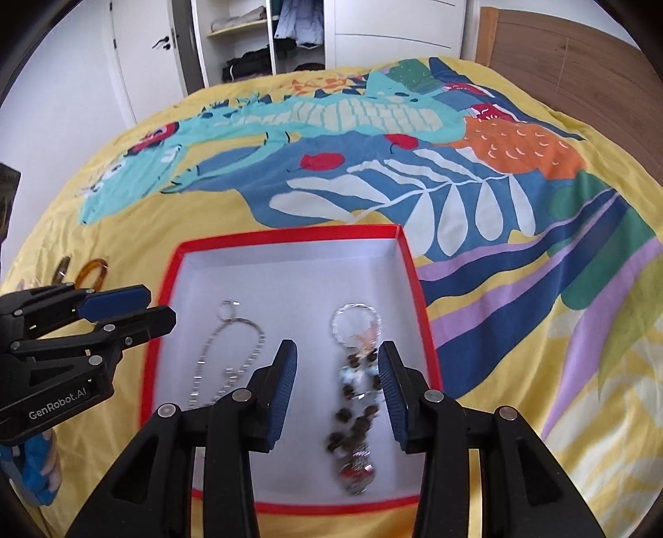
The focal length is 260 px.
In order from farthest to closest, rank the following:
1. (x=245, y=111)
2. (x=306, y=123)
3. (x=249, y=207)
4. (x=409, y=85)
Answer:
(x=409, y=85) > (x=245, y=111) > (x=306, y=123) > (x=249, y=207)

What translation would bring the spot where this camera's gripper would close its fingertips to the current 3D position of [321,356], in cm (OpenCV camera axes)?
(-1.3, 1.9, 5.6)

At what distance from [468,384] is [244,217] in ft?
0.893

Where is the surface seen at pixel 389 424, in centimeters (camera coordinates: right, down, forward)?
(3.6, 9.8, 15.5)

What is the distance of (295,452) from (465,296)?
0.603ft

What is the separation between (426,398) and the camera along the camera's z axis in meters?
0.072

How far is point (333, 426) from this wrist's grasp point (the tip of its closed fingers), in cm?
6.8

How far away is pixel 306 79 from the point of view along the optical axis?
707 mm

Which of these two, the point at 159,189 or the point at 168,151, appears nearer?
the point at 159,189

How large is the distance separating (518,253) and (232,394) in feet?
0.902

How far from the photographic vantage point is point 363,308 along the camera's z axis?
0.206 m

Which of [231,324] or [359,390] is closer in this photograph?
[359,390]

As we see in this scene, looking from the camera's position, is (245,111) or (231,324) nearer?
(231,324)

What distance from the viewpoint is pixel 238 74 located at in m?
1.037

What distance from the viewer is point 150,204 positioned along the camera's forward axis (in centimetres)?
30.1

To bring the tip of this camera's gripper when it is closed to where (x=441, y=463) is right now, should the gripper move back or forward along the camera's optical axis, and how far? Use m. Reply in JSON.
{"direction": "back", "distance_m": 0.083}

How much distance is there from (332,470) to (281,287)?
0.154 metres

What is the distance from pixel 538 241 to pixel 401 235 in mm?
177

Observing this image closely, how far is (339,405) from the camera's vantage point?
0.165 meters

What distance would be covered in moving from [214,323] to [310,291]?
0.290 feet

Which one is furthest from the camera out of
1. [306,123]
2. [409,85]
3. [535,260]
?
[409,85]

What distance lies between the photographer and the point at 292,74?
2.505 ft

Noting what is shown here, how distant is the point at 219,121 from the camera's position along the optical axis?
49.7 cm

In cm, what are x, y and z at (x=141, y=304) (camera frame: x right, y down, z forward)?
(-14.0, 1.6, 14.3)

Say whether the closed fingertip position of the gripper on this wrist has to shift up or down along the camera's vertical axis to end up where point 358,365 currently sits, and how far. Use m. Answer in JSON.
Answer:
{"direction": "down", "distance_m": 0.022}

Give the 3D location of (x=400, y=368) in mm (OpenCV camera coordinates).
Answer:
(24, 32, 90)

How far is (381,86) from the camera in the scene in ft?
1.959
